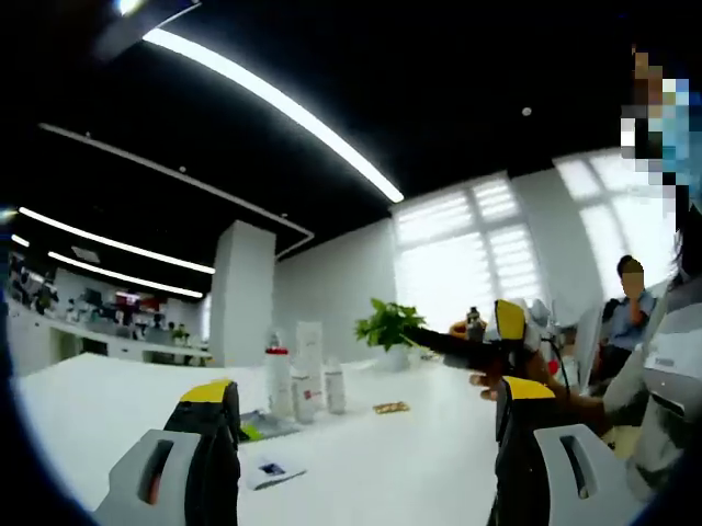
For this image, determine the depth of point (466, 460). In centimetres, please. Answer in a sentence. Answer: Measured from the camera, point (466, 460) is 16.1 centimetres away.
How far from the camera would you say point (264, 264) is in centimetres? Answer in a sentence. Answer: Along the camera's viewing axis, point (264, 264) is 310.8 centimetres out.
Relative to the camera, is point (342, 416) nearer than point (408, 359)? Answer: yes
